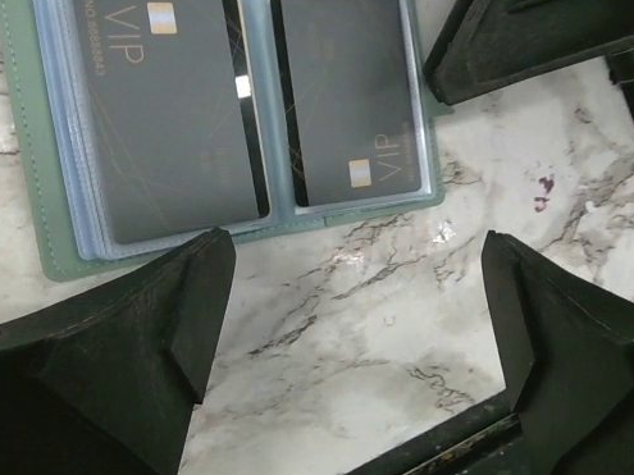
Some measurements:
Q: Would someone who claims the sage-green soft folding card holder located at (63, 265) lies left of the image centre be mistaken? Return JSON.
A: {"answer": "no"}
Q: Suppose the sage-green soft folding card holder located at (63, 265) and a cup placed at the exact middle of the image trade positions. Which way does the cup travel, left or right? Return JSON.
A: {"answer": "left"}
